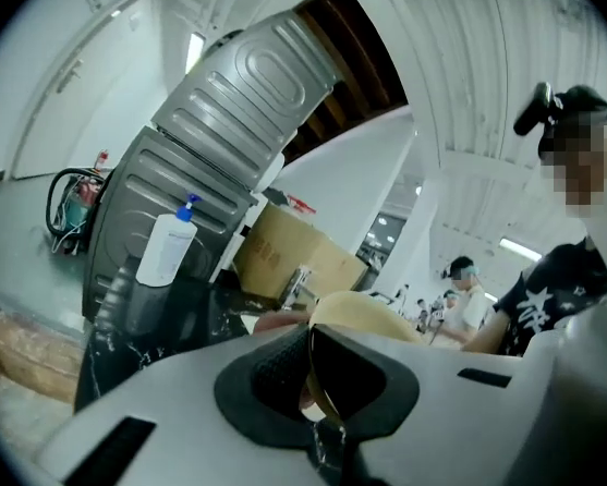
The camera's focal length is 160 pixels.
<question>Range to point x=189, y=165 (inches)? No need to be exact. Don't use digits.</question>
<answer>nineteen inches</answer>
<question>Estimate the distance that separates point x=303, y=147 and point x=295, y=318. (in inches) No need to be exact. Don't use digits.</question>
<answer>eighty-seven inches</answer>
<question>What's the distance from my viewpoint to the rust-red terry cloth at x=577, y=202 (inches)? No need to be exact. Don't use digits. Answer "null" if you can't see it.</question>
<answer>null</answer>
